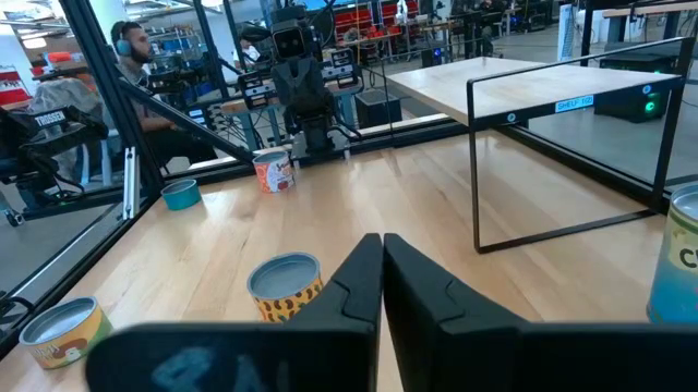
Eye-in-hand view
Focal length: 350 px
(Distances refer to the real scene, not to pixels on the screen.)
From the point at (202, 201) to the point at (148, 308) it is 30 centimetres.
Relative to the camera, the point at (296, 131) sits at a depth of 75 centimetres.
In camera coordinates, the point at (201, 190) has a depth of 73 centimetres.
